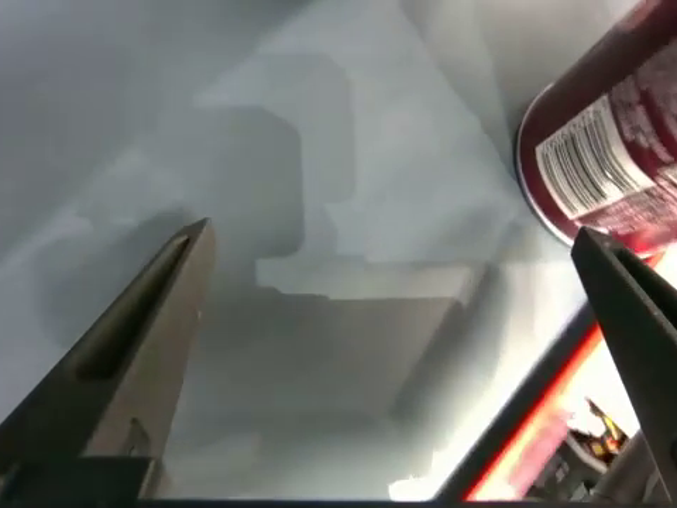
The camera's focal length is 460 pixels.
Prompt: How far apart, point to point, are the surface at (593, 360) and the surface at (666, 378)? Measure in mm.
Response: 68 millimetres.

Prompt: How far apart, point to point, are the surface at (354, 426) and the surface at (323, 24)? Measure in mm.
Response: 134 millimetres.

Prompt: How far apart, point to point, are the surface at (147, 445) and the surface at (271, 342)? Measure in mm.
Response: 56 millimetres.

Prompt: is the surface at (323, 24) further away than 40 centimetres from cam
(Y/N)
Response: N.

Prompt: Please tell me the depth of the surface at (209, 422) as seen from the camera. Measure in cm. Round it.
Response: 13 centimetres.

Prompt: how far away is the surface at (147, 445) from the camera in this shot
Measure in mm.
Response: 86 millimetres.

